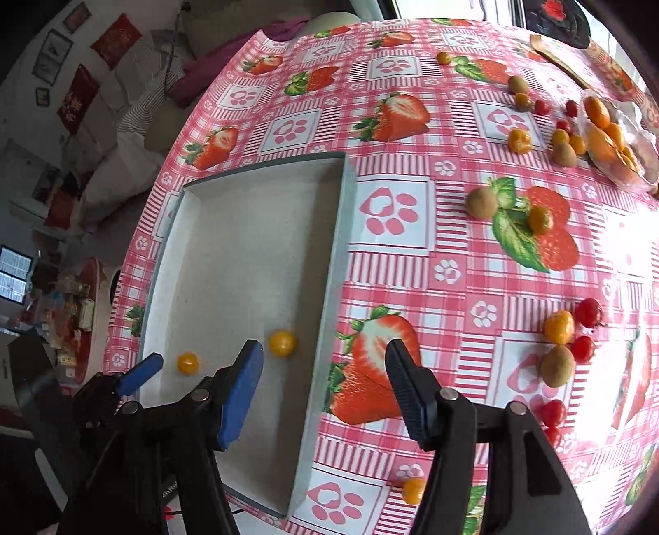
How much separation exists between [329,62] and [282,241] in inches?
12.96

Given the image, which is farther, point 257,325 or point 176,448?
point 257,325

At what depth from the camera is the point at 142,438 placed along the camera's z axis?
5.1 cm

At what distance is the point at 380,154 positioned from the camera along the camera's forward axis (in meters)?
0.21

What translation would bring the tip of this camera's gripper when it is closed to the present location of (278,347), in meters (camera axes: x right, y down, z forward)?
(-0.034, 0.012, 0.049)

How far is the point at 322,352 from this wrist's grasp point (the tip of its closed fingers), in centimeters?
3.0

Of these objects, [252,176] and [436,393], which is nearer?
[436,393]

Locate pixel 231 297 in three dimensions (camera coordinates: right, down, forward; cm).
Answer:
(-8.5, 1.6, 22.4)

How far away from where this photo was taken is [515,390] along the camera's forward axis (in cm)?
12.3

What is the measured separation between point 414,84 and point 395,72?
4.0 cm

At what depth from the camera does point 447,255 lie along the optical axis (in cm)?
16.7

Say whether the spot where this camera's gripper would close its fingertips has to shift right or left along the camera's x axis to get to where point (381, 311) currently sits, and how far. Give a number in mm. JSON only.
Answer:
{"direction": "right", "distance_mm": 40}

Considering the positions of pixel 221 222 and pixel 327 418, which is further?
pixel 221 222

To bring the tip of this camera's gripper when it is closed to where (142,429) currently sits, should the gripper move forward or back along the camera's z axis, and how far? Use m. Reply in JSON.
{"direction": "back", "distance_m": 0.075}

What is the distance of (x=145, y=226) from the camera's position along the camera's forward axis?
257mm

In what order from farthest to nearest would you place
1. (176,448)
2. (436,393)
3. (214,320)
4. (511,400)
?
(214,320) → (511,400) → (436,393) → (176,448)

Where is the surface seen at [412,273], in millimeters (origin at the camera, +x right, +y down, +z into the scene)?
(64, -5, 174)

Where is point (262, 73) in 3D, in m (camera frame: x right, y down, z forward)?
(-0.116, -0.394, 0.351)

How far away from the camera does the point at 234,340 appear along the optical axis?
210 mm

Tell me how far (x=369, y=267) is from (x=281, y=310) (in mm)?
78

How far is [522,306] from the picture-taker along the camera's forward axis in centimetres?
13.6

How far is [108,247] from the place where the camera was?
146.2 centimetres

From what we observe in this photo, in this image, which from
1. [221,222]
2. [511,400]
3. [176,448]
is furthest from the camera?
[221,222]

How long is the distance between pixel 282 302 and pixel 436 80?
1.027 ft

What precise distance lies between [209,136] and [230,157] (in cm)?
7.2

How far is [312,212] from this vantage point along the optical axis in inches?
8.52

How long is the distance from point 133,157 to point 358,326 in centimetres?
142.1
